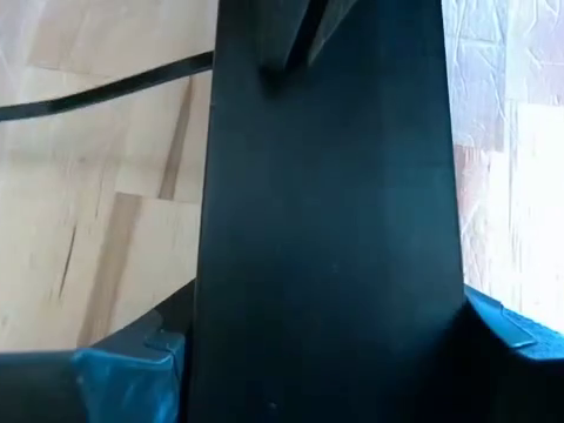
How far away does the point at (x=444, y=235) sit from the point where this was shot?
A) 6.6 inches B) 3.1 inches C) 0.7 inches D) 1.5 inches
B
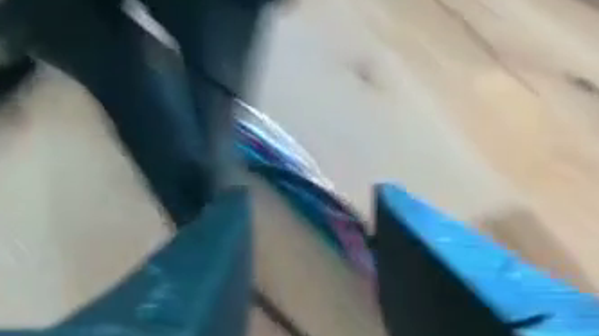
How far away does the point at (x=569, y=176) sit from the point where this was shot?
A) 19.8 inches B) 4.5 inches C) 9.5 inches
C
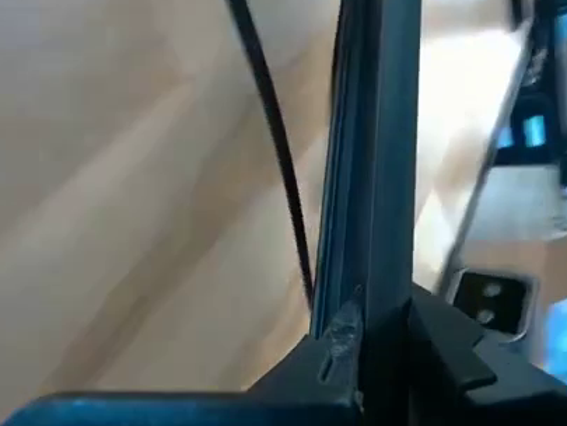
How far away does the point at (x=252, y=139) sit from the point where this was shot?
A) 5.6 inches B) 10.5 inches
A
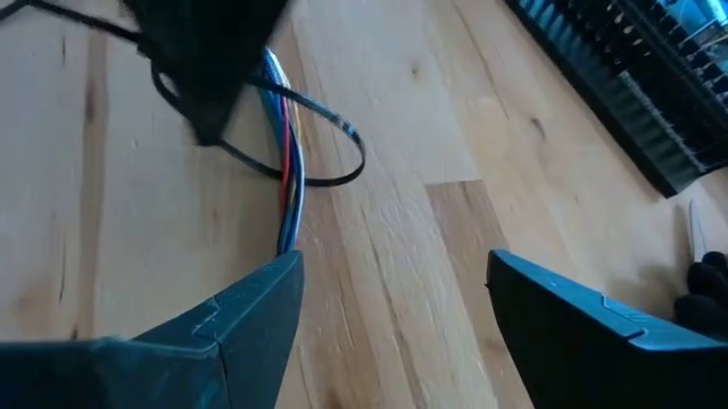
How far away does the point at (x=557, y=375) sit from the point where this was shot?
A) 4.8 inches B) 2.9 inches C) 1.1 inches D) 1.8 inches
B
